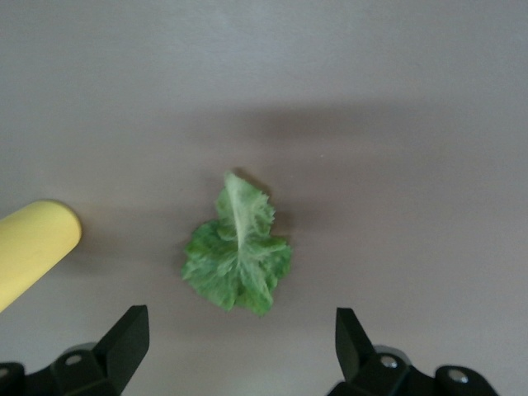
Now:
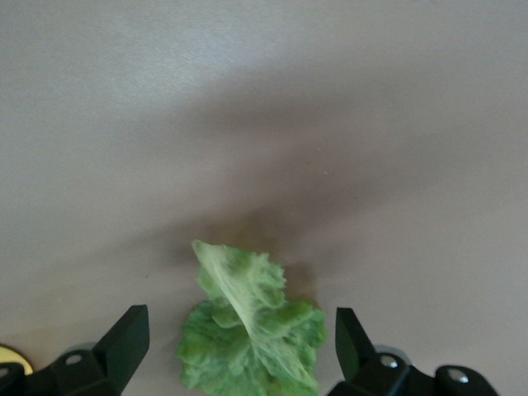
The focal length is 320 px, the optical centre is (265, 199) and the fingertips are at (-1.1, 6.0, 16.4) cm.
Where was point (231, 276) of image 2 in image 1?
[241, 202]
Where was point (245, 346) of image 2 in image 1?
[232, 257]
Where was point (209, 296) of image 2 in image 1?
[219, 216]
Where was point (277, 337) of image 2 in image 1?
[256, 258]
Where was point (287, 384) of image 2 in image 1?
[252, 294]
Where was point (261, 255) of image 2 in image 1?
[264, 195]
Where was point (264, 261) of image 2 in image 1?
[264, 200]
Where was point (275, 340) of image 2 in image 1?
[253, 260]
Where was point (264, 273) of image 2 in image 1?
[261, 209]
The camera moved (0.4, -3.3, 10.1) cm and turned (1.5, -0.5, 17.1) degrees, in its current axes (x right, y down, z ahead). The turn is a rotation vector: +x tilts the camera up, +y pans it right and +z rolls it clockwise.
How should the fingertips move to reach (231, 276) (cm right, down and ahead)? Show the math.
Same point in image 1: (241, 202)
Lens distortion: small
Without the rotation = (241, 202) rotated by (-1.5, 0.5, -17.1) degrees = (247, 217)
Disparity in y = 217 − 276 = -59 px
Pixels from centre = 217 − 199 = 18 px
Depth = (focal length × move down − pixels from centre × move ahead) / disparity = (320 × (-3.3) − 18 × 10.1) / (-59) = (-1056 − 181.8) / (-59) = -1237.8 / (-59) = 21.0 cm
Right of the camera = (x − centre x) × depth / focal length = (231 − 265) × 21.0 / 320 = -2.2 cm
Down from the camera = (y − centre y) × depth / focal length = (276 − 199) × 21.0 / 320 = 5.1 cm
From the fingertips = (right, down, depth) − fingertips = (-2.2, 5.1, 21.0) − (-1.1, 6.0, 16.4) = (-1.1, -0.9, 4.6) cm
Between the fingers? no
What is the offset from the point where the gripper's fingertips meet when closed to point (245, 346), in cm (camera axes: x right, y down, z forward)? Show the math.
Same point in image 1: (232, 257)
Lens distortion: small
Without the rotation = (232, 257) rotated by (-1.5, 0.5, -17.1) degrees = (254, 272)
Disparity in y = 272 − 346 = -74 px
Pixels from centre = 272 − 199 = 73 px
Depth = (focal length × move down − pixels from centre × move ahead) / disparity = (320 × (-3.3) − 73 × 10.1) / (-74) = (-1056 − 737.3) / (-74) = -1793.3 / (-74) = 24.2 cm
Right of the camera = (x − centre x) × depth / focal length = (245 − 265) × 24.2 / 320 = -1.5 cm
Down from the camera = (y − centre y) × depth / focal length = (346 − 199) × 24.2 / 320 = 11.1 cm
From the fingertips = (right, down, depth) − fingertips = (-1.5, 11.1, 24.2) − (-1.1, 6.0, 16.4) = (-0.4, 5.1, 7.8) cm
Between the fingers? no
